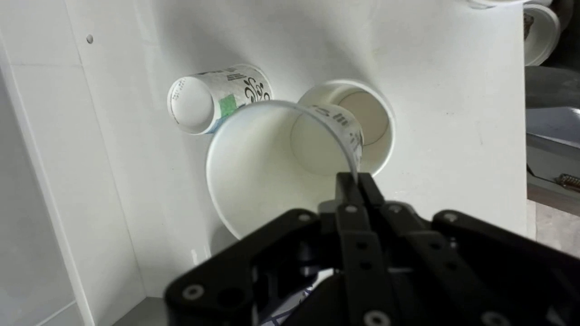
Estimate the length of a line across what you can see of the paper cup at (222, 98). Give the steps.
Physical size ≈ 12.7 cm
Opposite edges: (169, 111), (270, 88)
Apparent size = sqrt((270 - 169)^2 + (111 - 88)^2) = 104 px
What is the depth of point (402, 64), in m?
0.367
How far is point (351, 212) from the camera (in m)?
0.125
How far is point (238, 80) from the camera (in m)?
0.374
